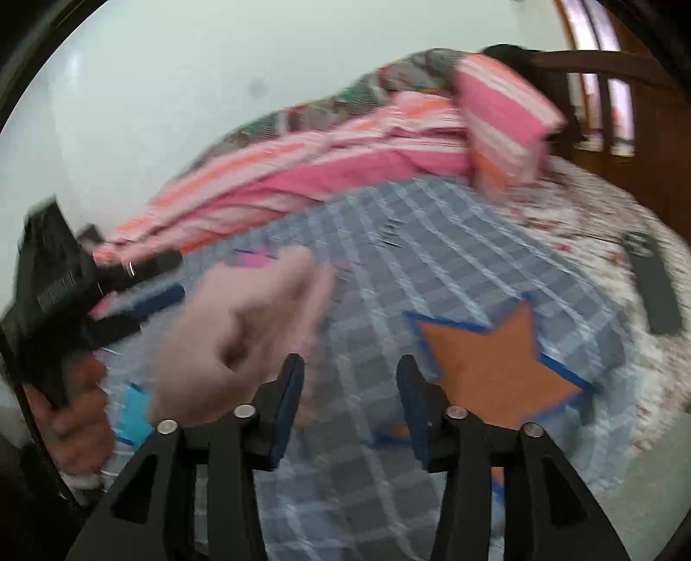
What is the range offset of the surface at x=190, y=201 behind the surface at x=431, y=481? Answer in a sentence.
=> From the camera, the surface at x=190, y=201 is more distant than the surface at x=431, y=481 by 0.389 m.
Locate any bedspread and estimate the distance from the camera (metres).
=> x=453, y=259, 0.294 m
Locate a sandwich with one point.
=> I can't tell, because I don't see any sandwich.
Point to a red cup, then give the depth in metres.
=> I'd need a view that shows the red cup, and this one doesn't.
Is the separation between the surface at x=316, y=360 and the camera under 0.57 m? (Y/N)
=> Y
